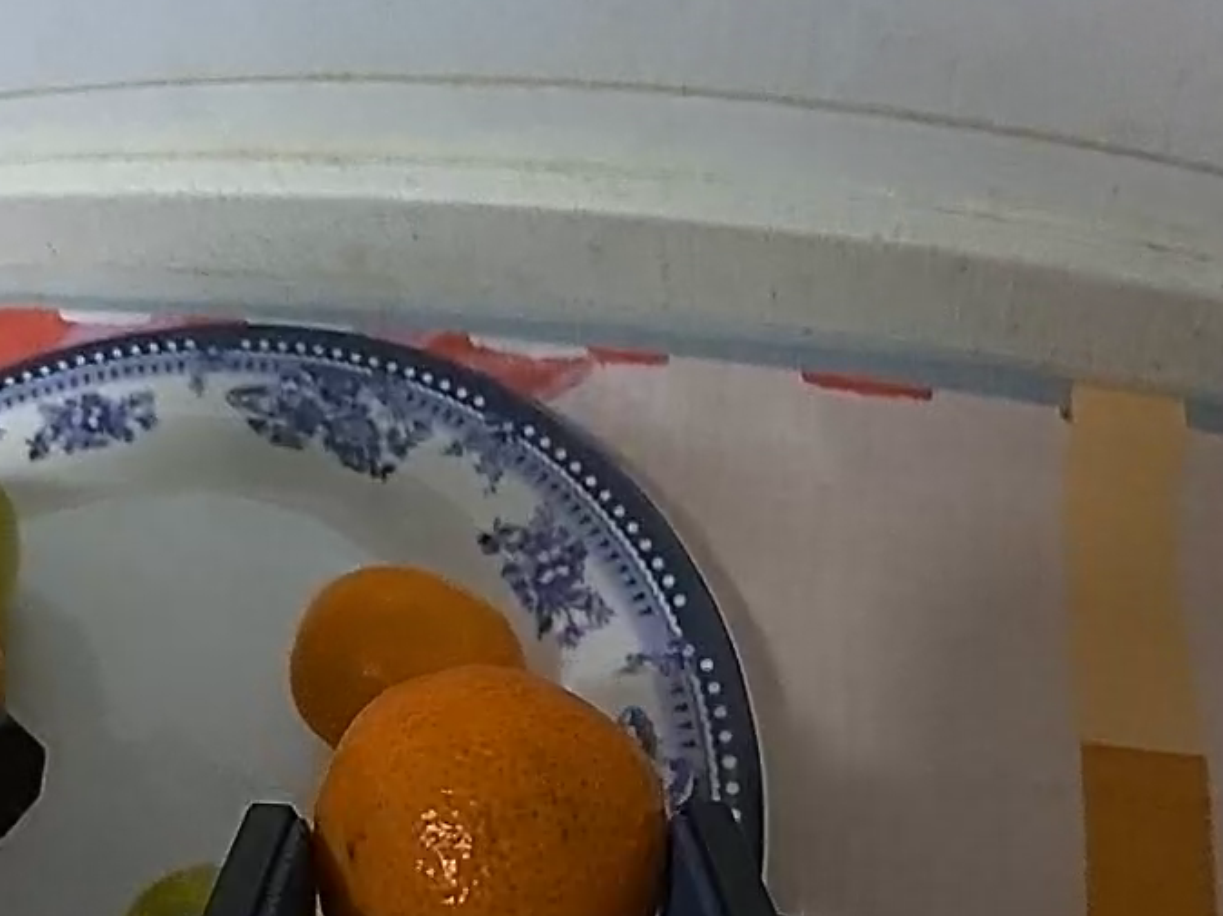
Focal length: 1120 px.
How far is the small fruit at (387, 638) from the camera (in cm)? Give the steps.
Real span ≈ 3.1 cm
Endpoints: (290, 680), (479, 600)
Span in pixels = √((479 − 290)² + (680 − 600)²) = 205 px
Distance = focal length × real span / span in pixels = 1120 × 3.1 / 205 = 16.9 cm
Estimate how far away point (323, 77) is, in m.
0.217
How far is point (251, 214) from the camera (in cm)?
22.8
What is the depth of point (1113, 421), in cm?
19.6
